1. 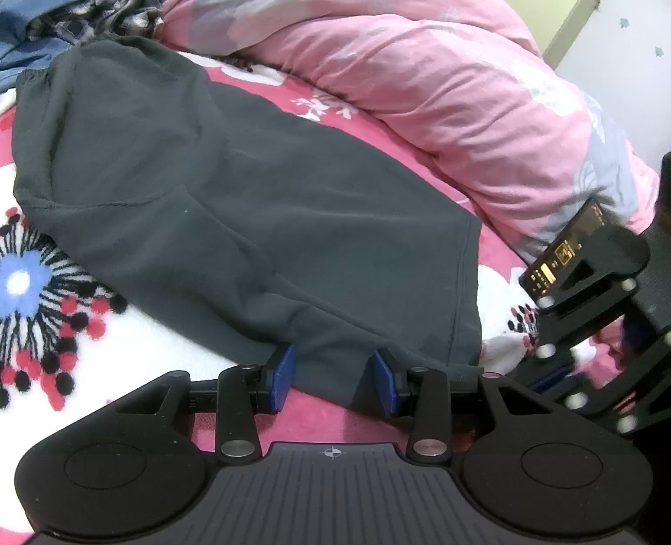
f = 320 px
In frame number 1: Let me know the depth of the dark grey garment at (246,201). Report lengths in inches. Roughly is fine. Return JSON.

{"answer_in": 8}

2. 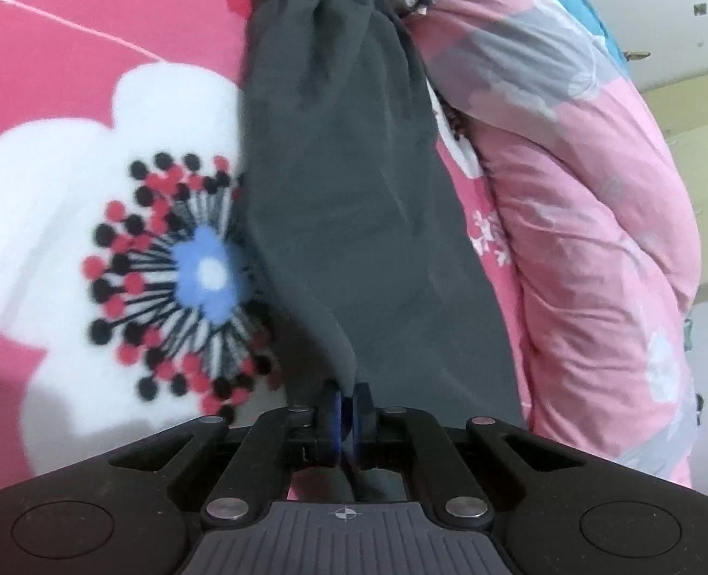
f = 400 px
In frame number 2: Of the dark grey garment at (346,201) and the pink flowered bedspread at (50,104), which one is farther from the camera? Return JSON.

{"answer": "dark grey garment"}

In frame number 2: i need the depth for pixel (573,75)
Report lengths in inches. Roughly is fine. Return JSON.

{"answer_in": 16}

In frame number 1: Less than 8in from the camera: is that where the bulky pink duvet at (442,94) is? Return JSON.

{"answer": false}

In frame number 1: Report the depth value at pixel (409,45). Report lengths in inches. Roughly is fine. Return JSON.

{"answer_in": 12}

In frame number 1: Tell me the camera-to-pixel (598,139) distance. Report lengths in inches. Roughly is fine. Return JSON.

{"answer_in": 12}

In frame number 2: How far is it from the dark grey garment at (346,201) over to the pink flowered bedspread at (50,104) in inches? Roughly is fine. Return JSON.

{"answer_in": 7}

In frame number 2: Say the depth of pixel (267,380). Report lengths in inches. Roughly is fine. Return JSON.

{"answer_in": 8}

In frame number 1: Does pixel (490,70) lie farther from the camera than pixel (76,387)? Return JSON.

{"answer": true}

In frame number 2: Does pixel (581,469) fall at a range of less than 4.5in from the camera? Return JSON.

{"answer": true}

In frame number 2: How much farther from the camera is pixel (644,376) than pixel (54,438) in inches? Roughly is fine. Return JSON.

{"answer_in": 11}

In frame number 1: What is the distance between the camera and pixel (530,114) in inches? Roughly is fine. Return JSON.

{"answer_in": 12}

